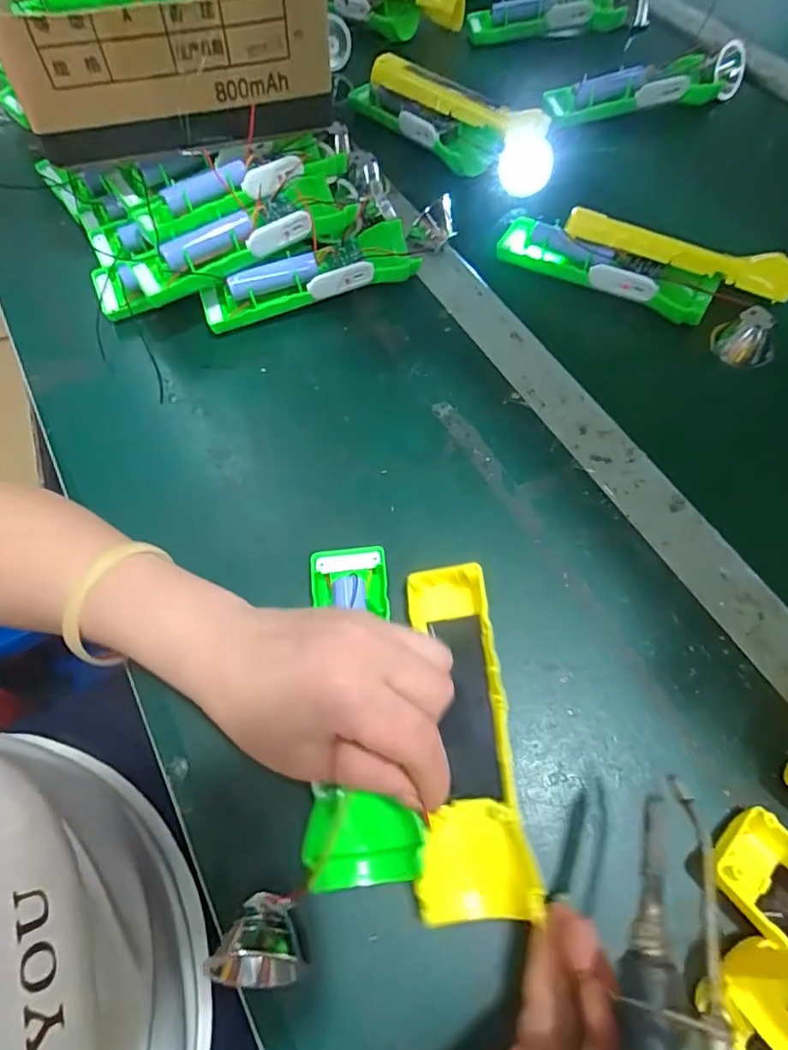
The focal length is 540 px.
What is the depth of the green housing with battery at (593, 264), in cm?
41.6
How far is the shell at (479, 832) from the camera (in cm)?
27.0
